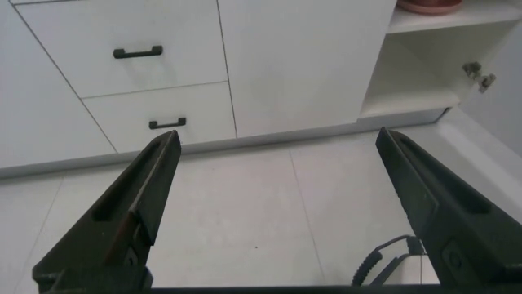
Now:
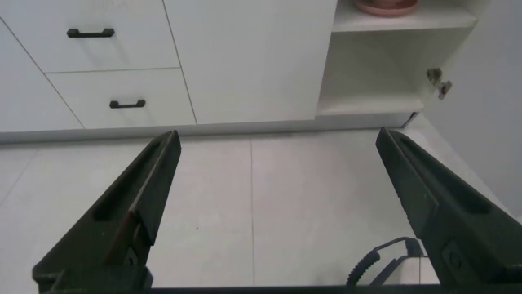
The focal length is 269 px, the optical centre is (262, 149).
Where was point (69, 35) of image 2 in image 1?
[115, 56]
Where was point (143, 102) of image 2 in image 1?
[183, 120]
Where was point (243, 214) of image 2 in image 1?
[299, 227]
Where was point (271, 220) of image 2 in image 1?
[329, 230]
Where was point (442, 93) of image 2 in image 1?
[483, 86]
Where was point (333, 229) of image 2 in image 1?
[394, 234]
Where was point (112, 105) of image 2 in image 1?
[151, 126]
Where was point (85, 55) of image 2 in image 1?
[127, 76]
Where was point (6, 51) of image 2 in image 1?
[43, 78]
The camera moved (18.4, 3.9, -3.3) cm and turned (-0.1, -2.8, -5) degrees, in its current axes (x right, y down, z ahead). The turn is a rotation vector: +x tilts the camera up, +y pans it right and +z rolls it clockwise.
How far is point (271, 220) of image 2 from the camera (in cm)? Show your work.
Match in image 1: (329, 230)
Lens distortion: small
Corrected for the turn = (329, 230) rotated by (0.1, 2.8, 5) degrees = (336, 237)
Parallax in x = 336 − 271 = 65 px
Pixels from centre = 336 − 262 = 74 px
Depth = (focal length × move right − pixels from centre × move ahead) / parallax = (269 × 18.4 − 74 × (-3.3)) / 65 = (4949.6 − (-244.2)) / 65 = 5193.8 / 65 = 79.9 cm
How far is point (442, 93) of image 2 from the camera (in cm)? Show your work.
Match in image 1: (483, 86)
Lens distortion: small
Corrected for the turn = (483, 86) rotated by (0.1, 2.8, 5) degrees = (511, 104)
Parallax in x = 511 − 442 = 69 px
Pixels from centre = 511 − 262 = 249 px
Depth = (focal length × move right − pixels from centre × move ahead) / parallax = (269 × 18.4 − 249 × (-3.3)) / 69 = (4949.6 − (-821.7)) / 69 = 5771.3 / 69 = 83.6 cm
